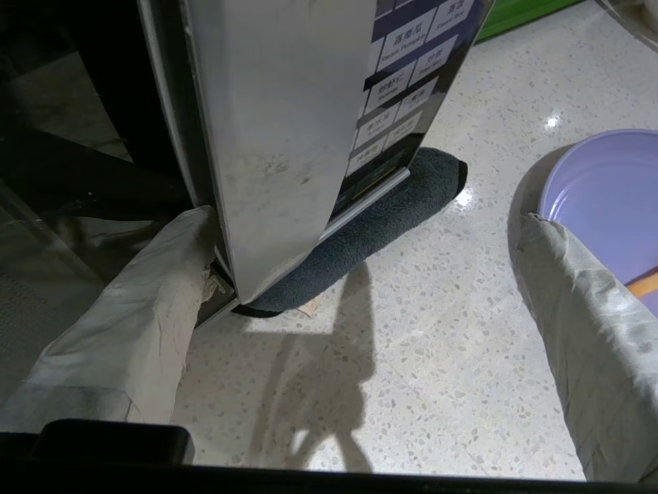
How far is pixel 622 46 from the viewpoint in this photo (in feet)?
1.27

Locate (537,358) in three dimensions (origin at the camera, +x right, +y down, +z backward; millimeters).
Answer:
(121, 65, -255)

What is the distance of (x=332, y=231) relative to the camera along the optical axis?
235 mm

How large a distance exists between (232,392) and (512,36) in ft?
1.17

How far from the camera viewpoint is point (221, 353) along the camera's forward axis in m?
0.23

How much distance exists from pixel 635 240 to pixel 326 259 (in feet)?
0.70

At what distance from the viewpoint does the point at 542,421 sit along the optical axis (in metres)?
0.24

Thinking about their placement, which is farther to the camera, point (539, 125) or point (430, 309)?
point (539, 125)

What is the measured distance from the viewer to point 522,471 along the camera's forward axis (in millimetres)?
230

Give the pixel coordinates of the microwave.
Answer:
(275, 131)

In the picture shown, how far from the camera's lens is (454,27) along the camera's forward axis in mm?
144

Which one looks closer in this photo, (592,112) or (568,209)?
(568,209)

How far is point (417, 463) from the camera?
0.23 m

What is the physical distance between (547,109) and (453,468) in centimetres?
27.0

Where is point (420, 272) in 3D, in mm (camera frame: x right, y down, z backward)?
(56, 16, -269)

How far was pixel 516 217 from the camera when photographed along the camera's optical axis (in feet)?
0.97

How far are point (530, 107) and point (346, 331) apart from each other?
23.1 centimetres
